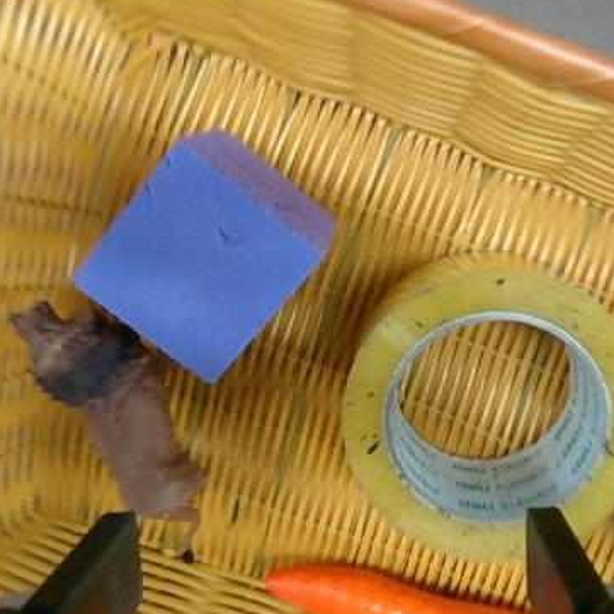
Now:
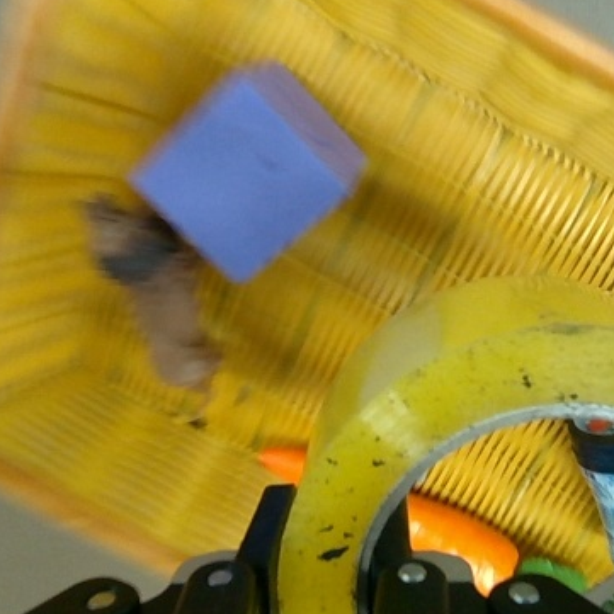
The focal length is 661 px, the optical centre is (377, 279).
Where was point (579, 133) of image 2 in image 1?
[567, 157]
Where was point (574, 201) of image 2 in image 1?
[572, 235]
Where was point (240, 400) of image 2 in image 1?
[233, 520]
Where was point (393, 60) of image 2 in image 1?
[353, 112]
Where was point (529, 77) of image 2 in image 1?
[506, 100]
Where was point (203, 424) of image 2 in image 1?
[192, 556]
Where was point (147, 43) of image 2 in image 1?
[74, 130]
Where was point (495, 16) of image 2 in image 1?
[460, 33]
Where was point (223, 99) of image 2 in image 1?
[165, 171]
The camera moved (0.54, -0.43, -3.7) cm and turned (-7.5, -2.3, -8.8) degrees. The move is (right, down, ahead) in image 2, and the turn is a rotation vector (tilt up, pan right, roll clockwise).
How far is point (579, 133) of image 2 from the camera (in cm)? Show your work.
In image 1: (567, 157)
Lens distortion: small
Corrected for the turn = (567, 157) rotated by (7.5, 2.3, 8.8) degrees = (626, 97)
Disparity in x = 626 - 579 = 47 px
Pixels from centre = 626 - 377 = 249 px
Depth = (focal length * move right - pixels from centre * move ahead) / disparity = (661 * 0.54 - 249 * (-3.7)) / 47 = (356.94 - (-921.3)) / 47 = 1278.24 / 47 = 27.2 cm
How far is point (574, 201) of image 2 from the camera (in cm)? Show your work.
In image 1: (572, 235)
Lens distortion: small
Corrected for the turn = (572, 235) rotated by (7.5, 2.3, 8.8) degrees = (616, 180)
Disparity in x = 616 - 574 = 42 px
Pixels from centre = 616 - 377 = 239 px
Depth = (focal length * move right - pixels from centre * move ahead) / disparity = (661 * 0.54 - 239 * (-3.7)) / 42 = (356.94 - (-884.3)) / 42 = 1241.24 / 42 = 29.6 cm
